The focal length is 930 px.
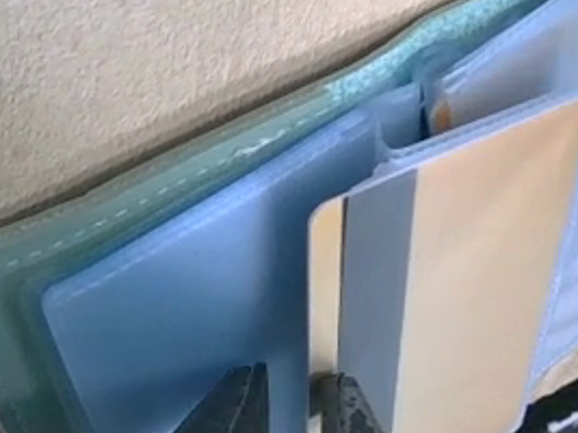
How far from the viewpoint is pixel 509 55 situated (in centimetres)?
14.6

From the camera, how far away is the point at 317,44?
132 millimetres

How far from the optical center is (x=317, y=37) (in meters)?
0.131

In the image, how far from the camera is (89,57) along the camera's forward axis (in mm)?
111

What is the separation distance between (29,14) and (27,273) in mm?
33

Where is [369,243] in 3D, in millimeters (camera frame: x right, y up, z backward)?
(13, -4, -143)

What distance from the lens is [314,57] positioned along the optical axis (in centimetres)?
13.3

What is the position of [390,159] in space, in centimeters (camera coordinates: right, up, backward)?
(1.6, 0.9, -14.1)

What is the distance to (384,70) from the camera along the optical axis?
0.138 metres

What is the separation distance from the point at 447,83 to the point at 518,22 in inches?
0.67

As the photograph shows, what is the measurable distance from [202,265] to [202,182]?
0.041 feet

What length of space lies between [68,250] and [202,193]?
0.78 inches

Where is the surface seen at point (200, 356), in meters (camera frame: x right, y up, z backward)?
(-0.013, -0.021, -0.143)

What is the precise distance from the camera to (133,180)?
123 millimetres

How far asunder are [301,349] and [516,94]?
5.6 centimetres

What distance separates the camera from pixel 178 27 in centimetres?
11.6

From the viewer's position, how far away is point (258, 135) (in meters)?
0.129

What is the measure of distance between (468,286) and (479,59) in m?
0.045
